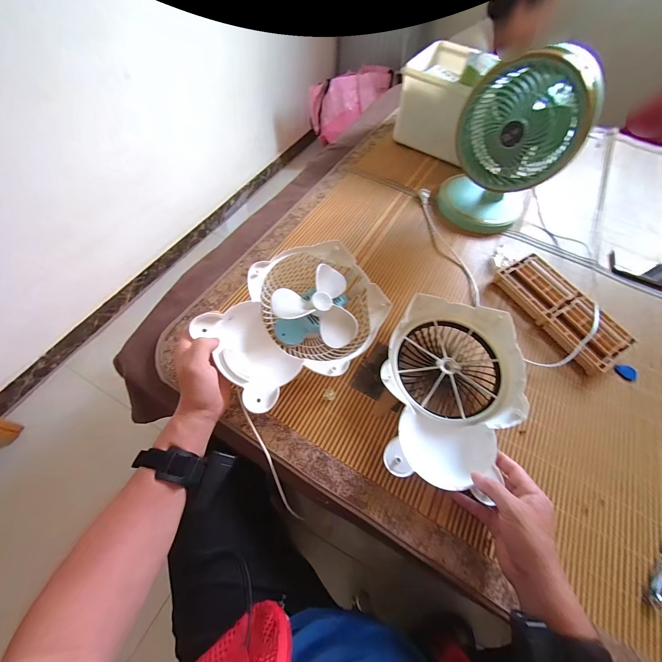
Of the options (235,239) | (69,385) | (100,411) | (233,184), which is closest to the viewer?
(235,239)

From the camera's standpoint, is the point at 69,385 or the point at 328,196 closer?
the point at 328,196

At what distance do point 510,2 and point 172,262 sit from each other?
6.000 feet

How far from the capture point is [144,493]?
0.321 m

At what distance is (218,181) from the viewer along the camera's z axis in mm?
1272

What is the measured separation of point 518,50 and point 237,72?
1.222m

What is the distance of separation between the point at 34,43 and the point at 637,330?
1593 millimetres

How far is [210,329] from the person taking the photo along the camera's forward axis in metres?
0.423

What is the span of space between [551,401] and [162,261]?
1.365 meters

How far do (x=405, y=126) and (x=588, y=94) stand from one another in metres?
0.510

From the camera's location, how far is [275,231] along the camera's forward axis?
2.247 feet

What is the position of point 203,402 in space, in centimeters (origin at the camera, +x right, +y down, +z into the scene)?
(-16.6, 9.3, 36.5)

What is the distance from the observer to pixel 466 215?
73.0cm

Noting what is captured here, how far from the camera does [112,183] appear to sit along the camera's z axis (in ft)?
3.140

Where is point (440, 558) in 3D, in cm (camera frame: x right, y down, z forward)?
(15.4, 31.8, 39.5)

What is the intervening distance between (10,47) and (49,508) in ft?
4.854

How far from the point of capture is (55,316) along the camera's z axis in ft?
3.139

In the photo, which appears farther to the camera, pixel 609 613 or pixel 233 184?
pixel 233 184

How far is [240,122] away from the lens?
1233 millimetres

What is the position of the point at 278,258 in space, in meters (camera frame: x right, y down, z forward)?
(-0.091, -0.126, 0.495)

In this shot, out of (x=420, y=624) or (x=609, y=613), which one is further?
(x=420, y=624)

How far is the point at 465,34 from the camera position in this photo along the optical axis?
1204 mm

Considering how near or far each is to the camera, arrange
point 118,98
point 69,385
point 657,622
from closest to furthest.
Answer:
point 657,622, point 118,98, point 69,385
